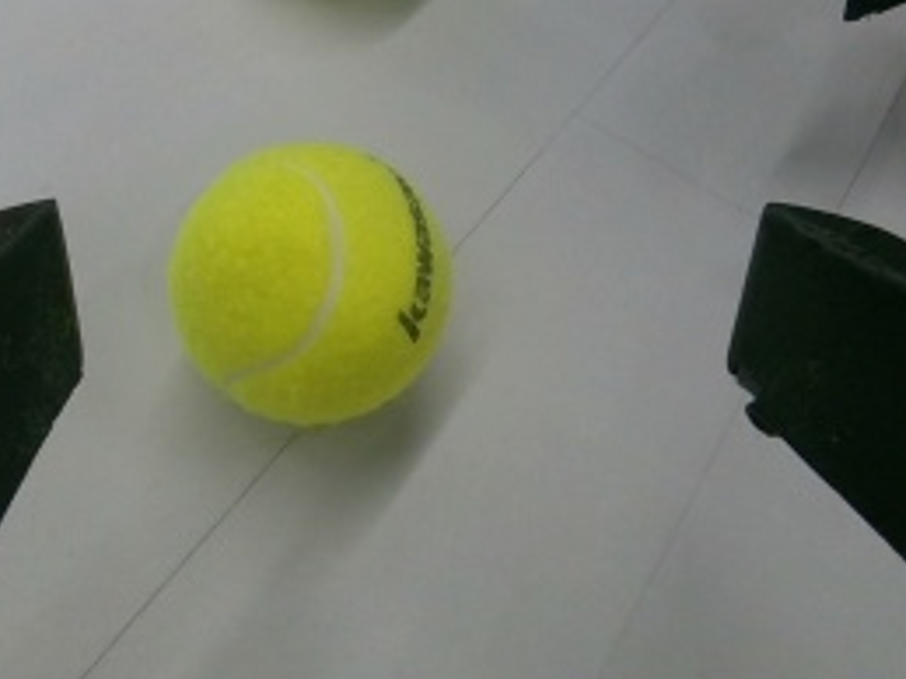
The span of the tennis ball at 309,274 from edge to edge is 6.1 cm.
